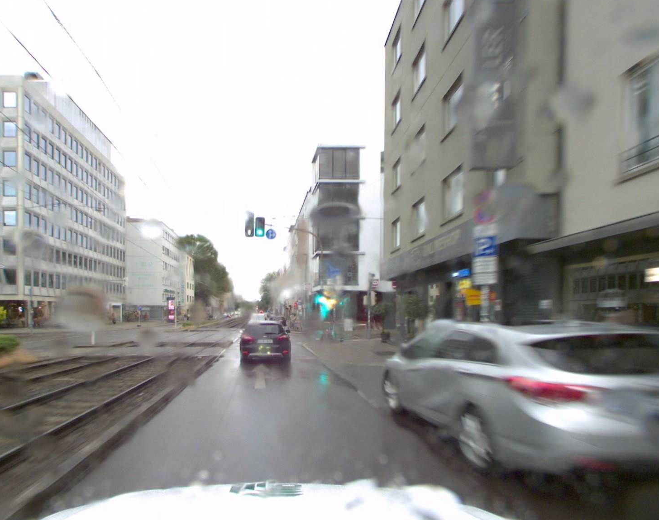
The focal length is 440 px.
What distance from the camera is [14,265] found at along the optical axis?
146 feet

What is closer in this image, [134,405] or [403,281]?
[134,405]

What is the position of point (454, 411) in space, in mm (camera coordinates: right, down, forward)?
(1315, 1637, 4867)

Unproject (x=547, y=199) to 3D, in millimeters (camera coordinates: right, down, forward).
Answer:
(4863, -1275, 11325)

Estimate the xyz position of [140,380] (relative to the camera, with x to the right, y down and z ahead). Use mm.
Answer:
(-5125, 3201, 10929)

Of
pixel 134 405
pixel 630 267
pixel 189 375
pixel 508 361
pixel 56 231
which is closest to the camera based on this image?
pixel 508 361

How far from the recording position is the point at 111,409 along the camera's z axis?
7085 millimetres

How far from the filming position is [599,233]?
8.47 meters

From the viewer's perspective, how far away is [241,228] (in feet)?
76.5

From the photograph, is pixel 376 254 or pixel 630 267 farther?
pixel 376 254

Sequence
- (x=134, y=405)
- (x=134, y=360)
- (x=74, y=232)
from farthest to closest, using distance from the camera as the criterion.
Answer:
(x=74, y=232), (x=134, y=360), (x=134, y=405)

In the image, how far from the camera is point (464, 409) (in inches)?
184

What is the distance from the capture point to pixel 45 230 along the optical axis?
50.8 m

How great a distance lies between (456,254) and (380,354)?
4687mm

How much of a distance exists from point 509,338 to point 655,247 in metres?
5.55

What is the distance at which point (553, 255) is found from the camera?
10982mm

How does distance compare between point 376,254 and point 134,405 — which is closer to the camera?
point 134,405

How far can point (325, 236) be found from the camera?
4709 centimetres

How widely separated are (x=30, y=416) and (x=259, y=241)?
17770mm

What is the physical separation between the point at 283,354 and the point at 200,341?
48.7ft

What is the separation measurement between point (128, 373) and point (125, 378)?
983 millimetres

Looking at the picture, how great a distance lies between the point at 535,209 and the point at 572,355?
26.5ft

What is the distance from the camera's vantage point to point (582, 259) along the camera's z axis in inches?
402
